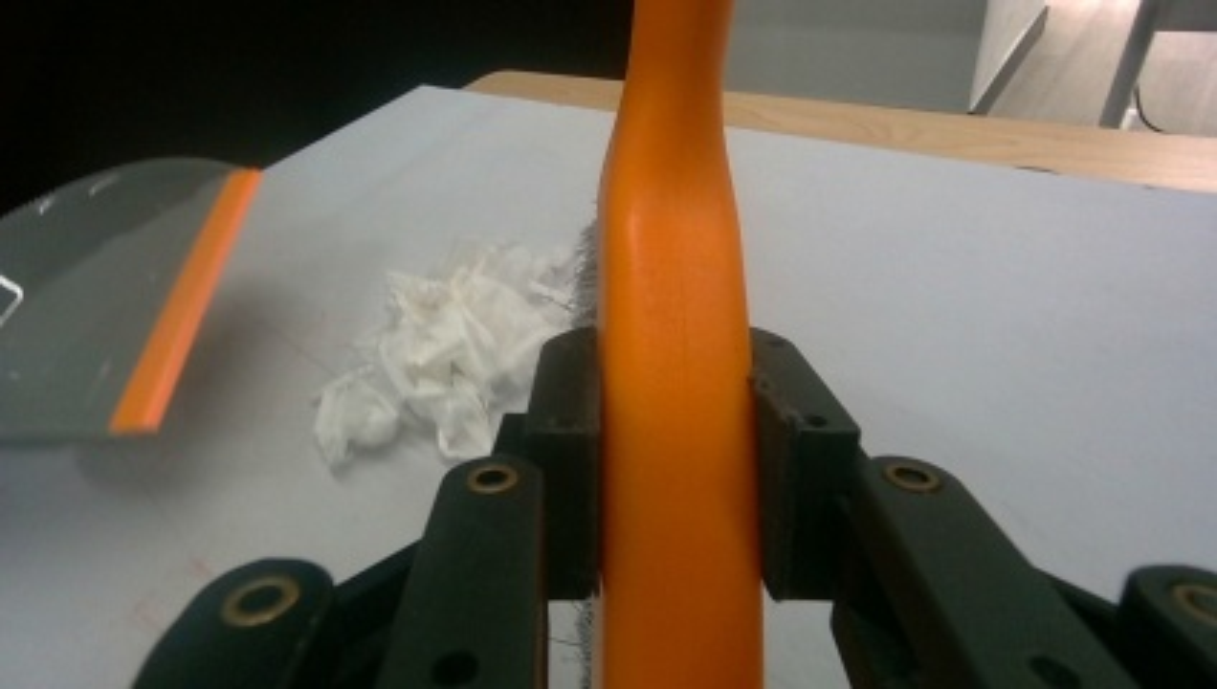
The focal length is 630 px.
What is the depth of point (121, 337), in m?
0.254
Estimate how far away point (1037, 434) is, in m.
0.217
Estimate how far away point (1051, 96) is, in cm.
165.8
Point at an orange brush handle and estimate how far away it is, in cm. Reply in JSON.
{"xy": [681, 549], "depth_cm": 8.0}
